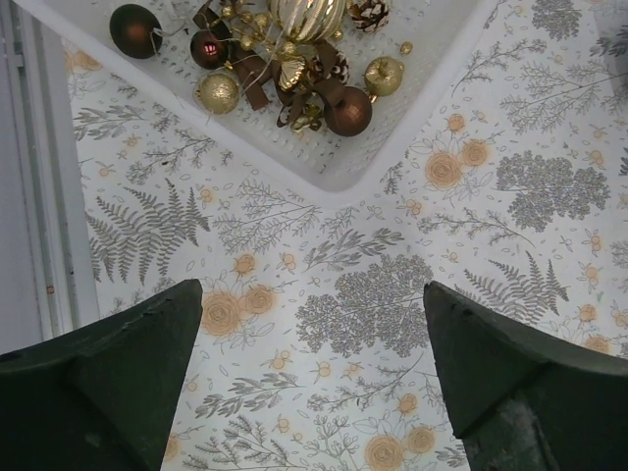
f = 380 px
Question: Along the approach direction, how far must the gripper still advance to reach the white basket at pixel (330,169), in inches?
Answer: 9.3 in.

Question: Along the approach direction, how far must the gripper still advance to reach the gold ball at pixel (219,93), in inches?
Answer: 10.3 in.

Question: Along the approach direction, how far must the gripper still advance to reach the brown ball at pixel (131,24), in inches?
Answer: 11.8 in.

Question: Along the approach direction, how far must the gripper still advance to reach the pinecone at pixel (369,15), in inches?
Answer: 13.2 in.

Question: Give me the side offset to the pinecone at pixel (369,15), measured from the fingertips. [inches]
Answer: Right: 2.1 in.

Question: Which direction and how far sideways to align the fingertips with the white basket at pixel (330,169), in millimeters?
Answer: Right: 16 mm.

